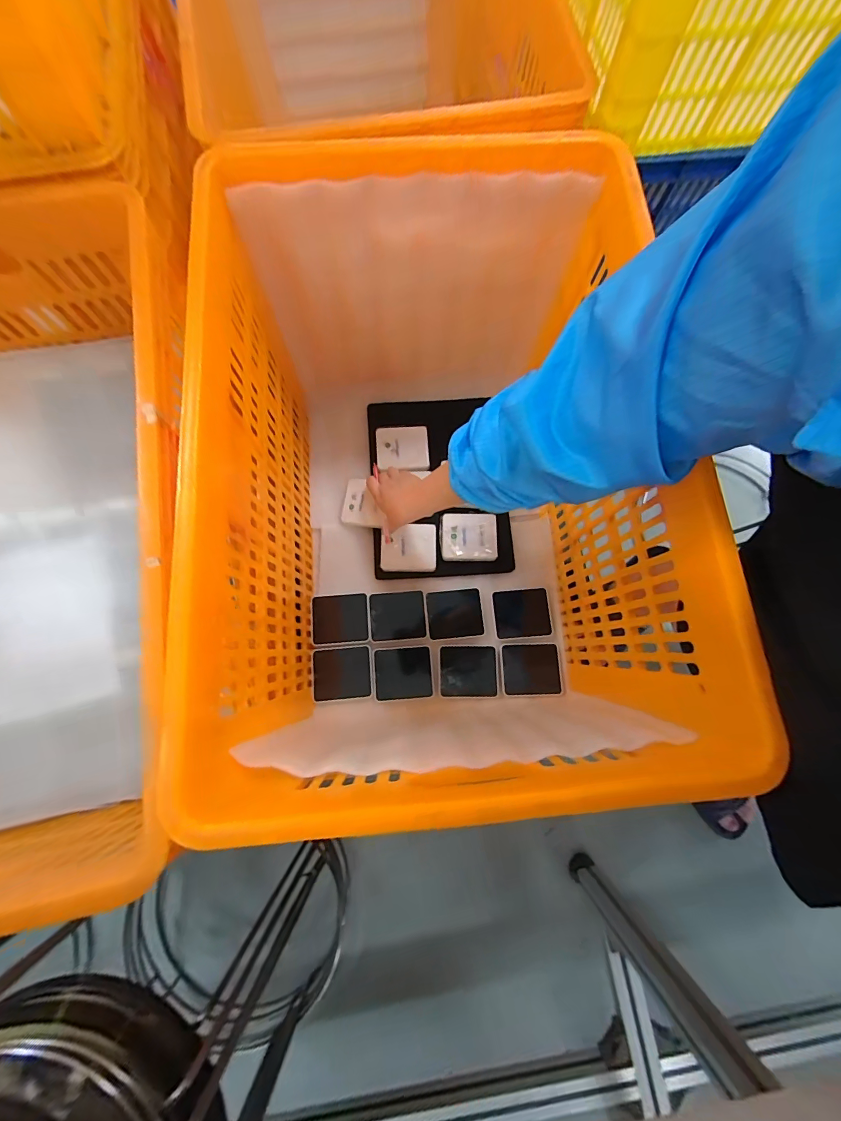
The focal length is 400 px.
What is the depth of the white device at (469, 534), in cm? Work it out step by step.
Endpoints: (440, 537), (497, 537)
True size ≈ 10.1 cm
Size in pixels = 497 − 440 = 57 px
Distance from the camera = focal length × true size ÷ size in pixels = 400 × 10.1 ÷ 57 = 70.9 cm
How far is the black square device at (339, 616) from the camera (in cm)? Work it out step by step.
Endpoints: (312, 619), (367, 619)
True size ≈ 9.4 cm
Size in pixels = 367 − 312 = 55 px
Distance from the camera = focal length × true size ÷ size in pixels = 400 × 9.4 ÷ 55 = 68.4 cm
